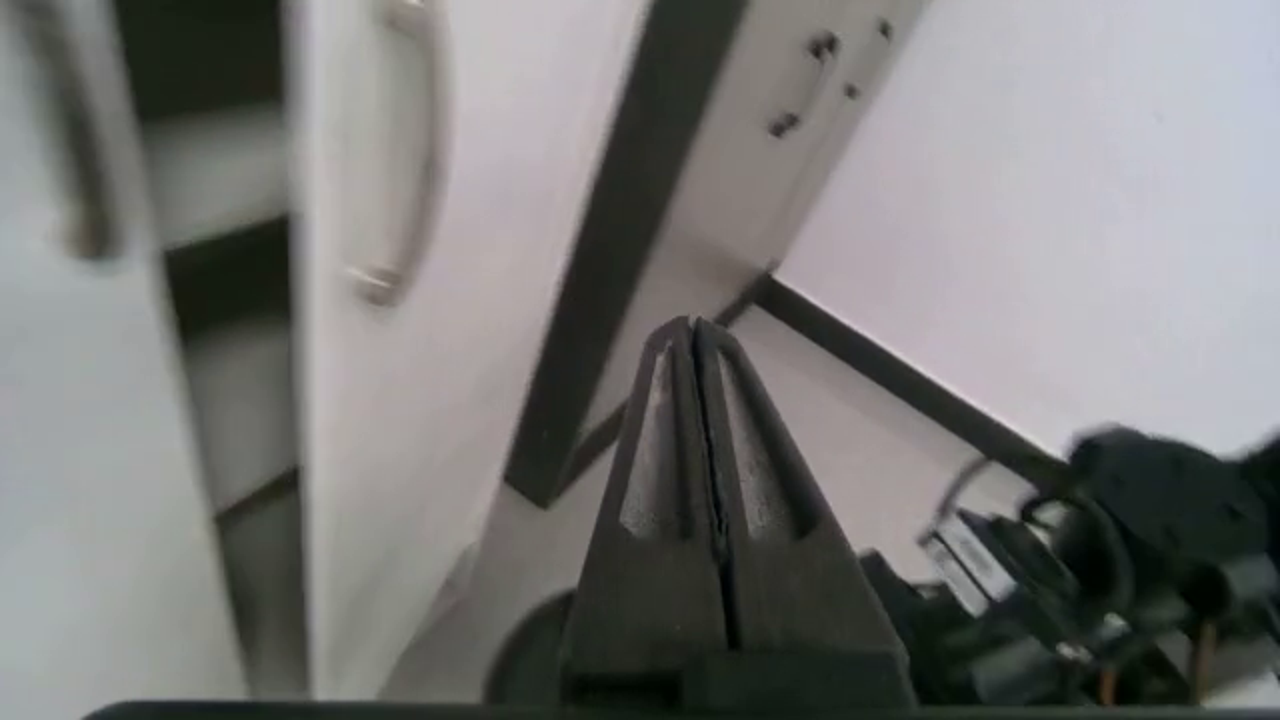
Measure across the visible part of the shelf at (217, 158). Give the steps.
True span ≈ 4.1 cm
Edges: (209, 114), (230, 230)
Span in pixels = sqrt((230 - 209)^2 + (230 - 114)^2) = 118 px
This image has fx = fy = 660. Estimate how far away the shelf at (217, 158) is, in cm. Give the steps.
Depth = focal length * true span / span in pixels = 660 * 4.1 / 118 = 22.9 cm
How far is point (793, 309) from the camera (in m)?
1.342
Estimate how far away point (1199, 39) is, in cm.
86.8
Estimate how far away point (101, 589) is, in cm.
26.4
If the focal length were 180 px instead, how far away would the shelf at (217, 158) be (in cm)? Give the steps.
Depth = focal length * true span / span in pixels = 180 * 4.1 / 118 = 6.3 cm
